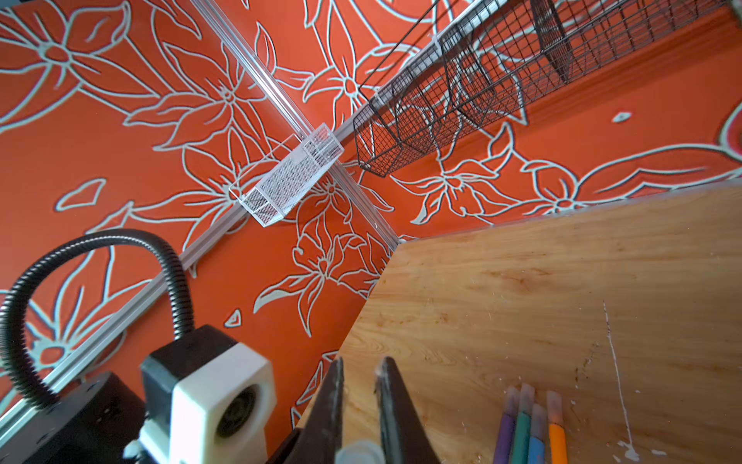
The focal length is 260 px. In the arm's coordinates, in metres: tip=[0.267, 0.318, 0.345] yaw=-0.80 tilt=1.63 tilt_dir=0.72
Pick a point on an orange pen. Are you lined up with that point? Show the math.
Orange pen: at (557, 442)
Spot straight below the gripper: (359, 372)
Gap right in the image ≈ 0.013 m
Gap up in the image ≈ 0.111 m (measured parallel to the ground, though from here the point appears below the landing spot)
Image right, in the arm's axes = (cos(yaw), sin(yaw)) = (cos(-0.80), sin(-0.80)) = (0.697, -0.717)
Image up, in the arm's axes = (-sin(yaw), cos(yaw)) = (0.717, 0.697)
Move = gap right * image right + gap up * image up = 0.013 * (0.697, -0.717) + 0.111 * (0.717, 0.697) = (0.089, 0.068) m
Goal = tip + move = (0.267, 0.318) + (0.089, 0.068) = (0.356, 0.386) m
Length of the move = sqrt(0.089^2 + 0.068^2) = 0.112 m
Lined up (within 0.02 m)? 0.112 >= 0.02, so no
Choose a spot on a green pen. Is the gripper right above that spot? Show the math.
Green pen: at (529, 393)
Spot straight below the gripper: (359, 372)
Gap right in the image ≈ 0.013 m
Gap up in the image ≈ 0.167 m (measured parallel to the ground, though from here the point appears below the landing spot)
Image right, in the arm's axes = (cos(yaw), sin(yaw)) = (cos(-0.80), sin(-0.80)) = (0.697, -0.717)
Image up, in the arm's axes = (-sin(yaw), cos(yaw)) = (0.717, 0.697)
Move = gap right * image right + gap up * image up = 0.013 * (0.697, -0.717) + 0.167 * (0.717, 0.697) = (0.129, 0.107) m
Goal = tip + move = (0.267, 0.318) + (0.129, 0.107) = (0.396, 0.425) m
Length of the move = sqrt(0.129^2 + 0.107^2) = 0.168 m
Lined up (within 0.02 m)? 0.168 >= 0.02, so no
